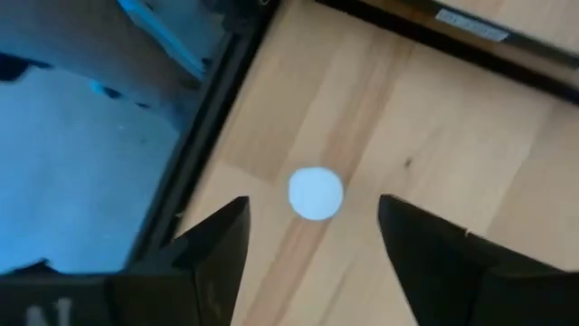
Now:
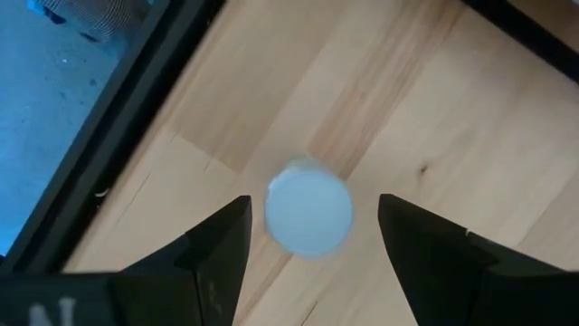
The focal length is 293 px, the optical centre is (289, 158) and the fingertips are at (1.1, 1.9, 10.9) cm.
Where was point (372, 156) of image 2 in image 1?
[367, 159]
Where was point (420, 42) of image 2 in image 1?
[388, 70]
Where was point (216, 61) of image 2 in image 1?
[249, 107]
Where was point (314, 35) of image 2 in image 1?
[313, 78]
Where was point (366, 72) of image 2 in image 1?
[353, 98]
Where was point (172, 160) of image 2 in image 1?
[225, 183]
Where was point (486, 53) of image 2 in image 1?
[438, 71]
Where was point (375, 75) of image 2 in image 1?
[360, 99]
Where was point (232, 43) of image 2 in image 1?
[258, 93]
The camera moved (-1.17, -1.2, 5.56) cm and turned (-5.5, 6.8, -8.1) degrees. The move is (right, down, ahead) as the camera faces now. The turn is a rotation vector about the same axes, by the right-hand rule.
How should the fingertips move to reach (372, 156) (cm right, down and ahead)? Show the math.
Same point in image 1: (367, 159)
Lens distortion: small
Corrected for the turn = (367, 159) rotated by (5.5, -6.8, 8.1) degrees = (332, 140)
Disparity in x = 332 − 372 = -40 px
Pixels from centre = 332 − 289 = 43 px
Depth = (focal length × move right − pixels from centre × move ahead) / disparity = (293 × (-1.17) − 43 × 5.56) / (-40) = (-342.81 − 239.08) / (-40) = -581.89 / (-40) = 14.5 cm
Right of the camera = (x − centre x) × depth / focal length = (372 − 289) × 14.5 / 293 = 4.1 cm
Down from the camera = (y − centre y) × depth / focal length = (156 − 158) × 14.5 / 293 = -0.1 cm
From the fingertips = (right, down, depth) − fingertips = (4.1, -0.1, 14.5) − (1.1, 1.9, 10.9) = (3.0, -2.0, 3.6) cm
Would the fingertips close on that exact spot? no
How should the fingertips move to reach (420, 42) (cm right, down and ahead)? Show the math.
Same point in image 1: (388, 70)
Lens distortion: small
Corrected for the turn = (388, 70) rotated by (5.5, -6.8, 8.1) degrees = (366, 55)
Disparity in x = 366 − 420 = -54 px
Pixels from centre = 366 − 289 = 77 px
Depth = (focal length × move right − pixels from centre × move ahead) / disparity = (293 × (-1.17) − 77 × 5.56) / (-54) = (-342.81 − 428.12) / (-54) = -770.93 / (-54) = 14.3 cm
Right of the camera = (x − centre x) × depth / focal length = (420 − 289) × 14.3 / 293 = 6.4 cm
Down from the camera = (y − centre y) × depth / focal length = (42 − 158) × 14.3 / 293 = -5.7 cm
From the fingertips = (right, down, depth) − fingertips = (6.4, -5.7, 14.3) − (1.1, 1.9, 10.9) = (5.3, -7.6, 3.4) cm
Would the fingertips close on that exact spot? no
